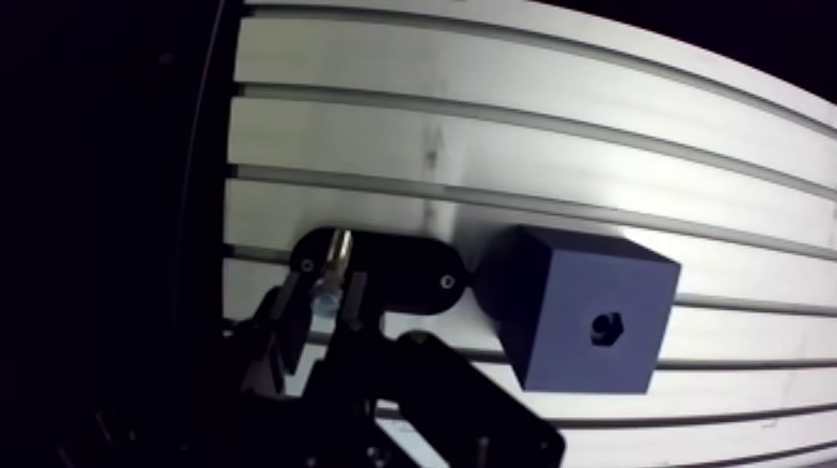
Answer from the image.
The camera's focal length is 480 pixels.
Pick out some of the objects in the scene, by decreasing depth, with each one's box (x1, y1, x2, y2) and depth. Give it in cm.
- black oval plate: [290, 228, 470, 315]; 27.6 cm
- dark blue block: [473, 227, 680, 393]; 22.0 cm

